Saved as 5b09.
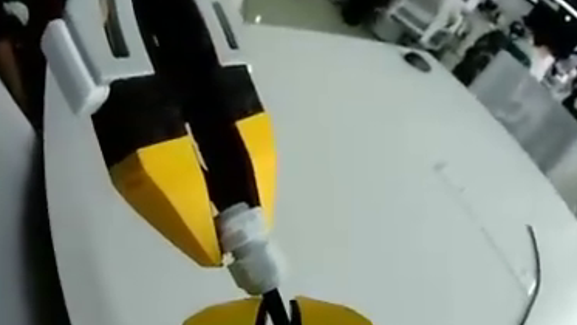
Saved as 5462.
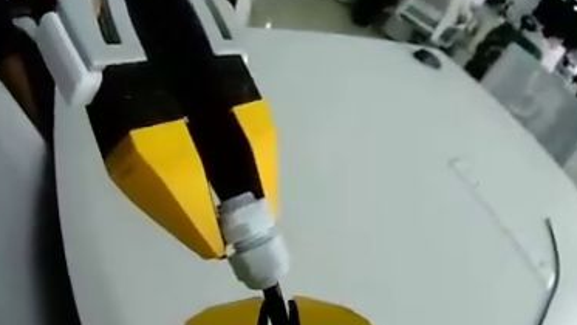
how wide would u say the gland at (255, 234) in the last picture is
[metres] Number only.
0.018
